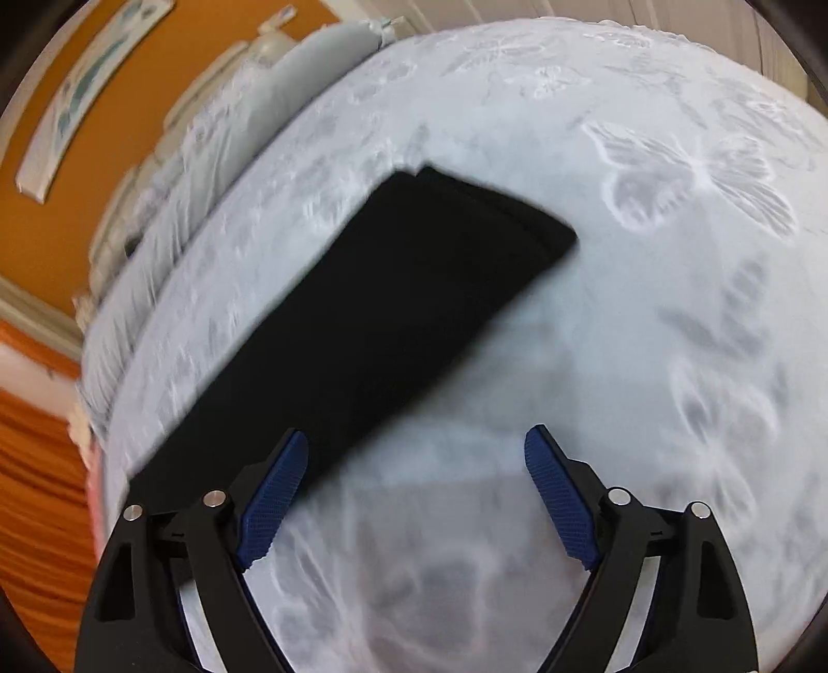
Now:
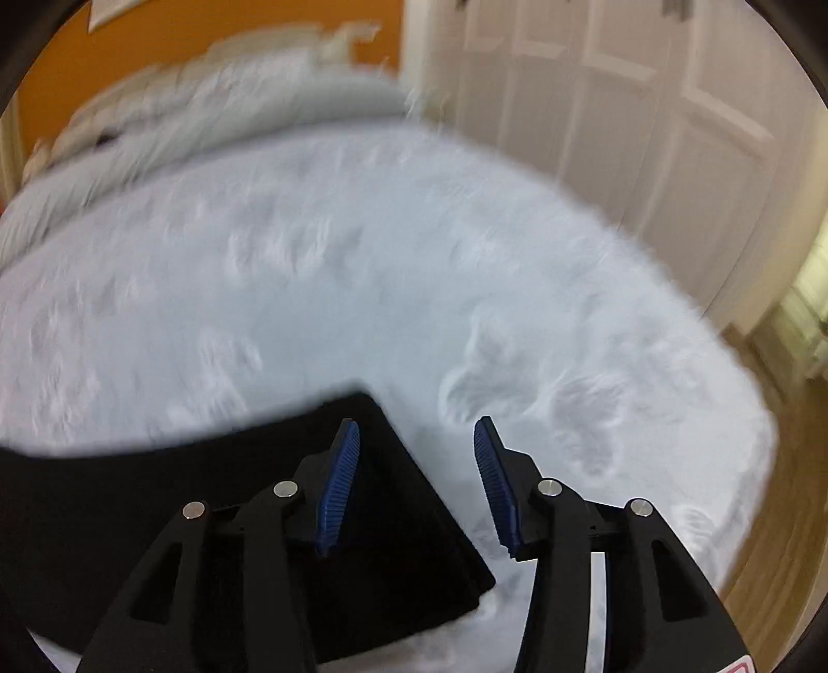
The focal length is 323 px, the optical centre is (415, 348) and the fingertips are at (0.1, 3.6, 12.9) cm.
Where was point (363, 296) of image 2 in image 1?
[469, 166]
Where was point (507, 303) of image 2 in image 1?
[607, 110]
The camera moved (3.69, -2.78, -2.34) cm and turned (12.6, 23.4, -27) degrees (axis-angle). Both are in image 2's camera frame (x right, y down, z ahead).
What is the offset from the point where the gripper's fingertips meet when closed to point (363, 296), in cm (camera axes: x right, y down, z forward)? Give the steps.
Match in image 1: (469, 166)
Lens distortion: too large to triangulate
Depth ~ 24.0 cm
Right of the camera ~ -4.0 cm
Down from the camera ~ -4.0 cm
From the fingertips = (right, down, depth) - fingertips = (-4.0, -4.0, 24.0) - (0.1, 3.6, 12.9) = (-4.1, -7.6, 11.1) cm
If I closed now, would that point be between the fingertips? no
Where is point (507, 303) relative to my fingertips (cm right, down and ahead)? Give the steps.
Match in image 1: (607, 110)
Lens distortion: too large to triangulate
Depth ~ 24.5 cm
Right of the camera ~ 7.2 cm
Down from the camera ~ -3.6 cm
From the fingertips = (right, down, depth) - fingertips = (7.2, -3.6, 24.5) - (0.1, 3.6, 12.9) = (7.1, -7.2, 11.6) cm
If I closed now, would that point be between the fingertips? no
